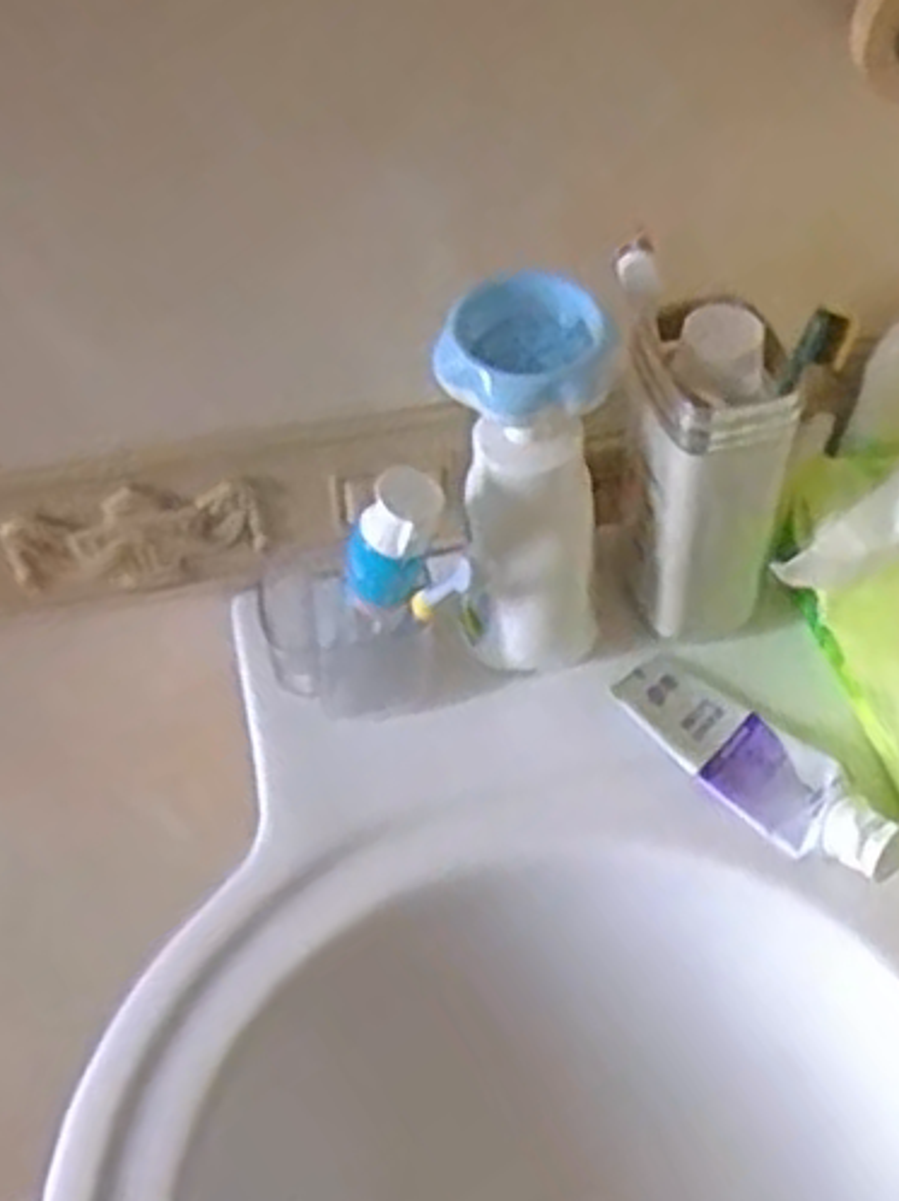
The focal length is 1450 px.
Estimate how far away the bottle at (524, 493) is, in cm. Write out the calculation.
Opposite edges: (529, 269), (503, 671)
Real span ≈ 17.1 cm
Span in the image = √((529 - 503)² + (671 - 269)²) = 403 px
Depth = focal length × real span / span in the image = 1450 × 17.1 / 403 = 61.5 cm
